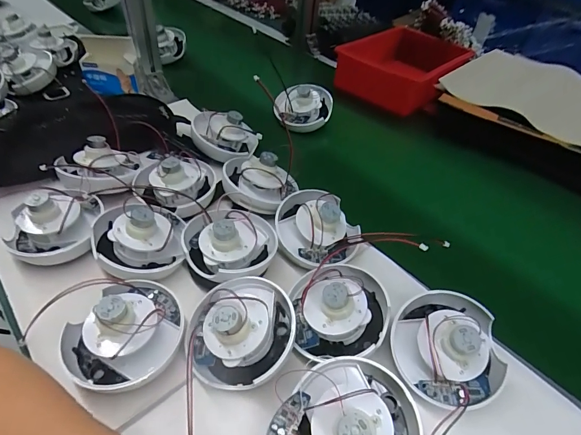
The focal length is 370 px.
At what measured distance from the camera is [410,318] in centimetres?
37.9

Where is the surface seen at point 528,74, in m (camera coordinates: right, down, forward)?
(0.476, -0.286, 0.731)

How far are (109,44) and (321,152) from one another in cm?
41.5

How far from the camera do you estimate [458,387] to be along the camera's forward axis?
0.334m

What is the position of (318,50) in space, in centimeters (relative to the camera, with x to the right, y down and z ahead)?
(7.0, -41.6, 91.1)

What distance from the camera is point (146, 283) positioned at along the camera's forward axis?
37.6 cm

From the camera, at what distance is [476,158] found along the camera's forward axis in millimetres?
667

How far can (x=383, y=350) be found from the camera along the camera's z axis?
35.4 cm

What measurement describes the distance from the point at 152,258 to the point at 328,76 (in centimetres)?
69.8

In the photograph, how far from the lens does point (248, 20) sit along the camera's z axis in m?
1.023

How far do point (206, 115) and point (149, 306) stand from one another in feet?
1.069

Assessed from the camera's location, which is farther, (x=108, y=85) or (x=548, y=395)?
(x=108, y=85)

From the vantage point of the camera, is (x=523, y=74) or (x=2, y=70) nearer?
(x=2, y=70)

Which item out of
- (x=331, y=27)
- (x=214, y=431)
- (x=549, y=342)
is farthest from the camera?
(x=331, y=27)

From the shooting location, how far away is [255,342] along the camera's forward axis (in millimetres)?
326

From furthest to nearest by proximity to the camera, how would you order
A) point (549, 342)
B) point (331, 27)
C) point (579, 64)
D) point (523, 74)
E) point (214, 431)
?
point (579, 64)
point (331, 27)
point (523, 74)
point (549, 342)
point (214, 431)

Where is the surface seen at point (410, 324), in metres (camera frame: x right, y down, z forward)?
(0.122, 0.109, 0.373)

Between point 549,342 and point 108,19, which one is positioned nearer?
point 549,342

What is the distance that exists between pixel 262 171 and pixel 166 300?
19.9 cm

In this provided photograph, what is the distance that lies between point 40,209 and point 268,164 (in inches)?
10.43

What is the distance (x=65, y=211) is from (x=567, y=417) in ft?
1.812

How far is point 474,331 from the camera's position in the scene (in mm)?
324

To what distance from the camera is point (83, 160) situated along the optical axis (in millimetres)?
468
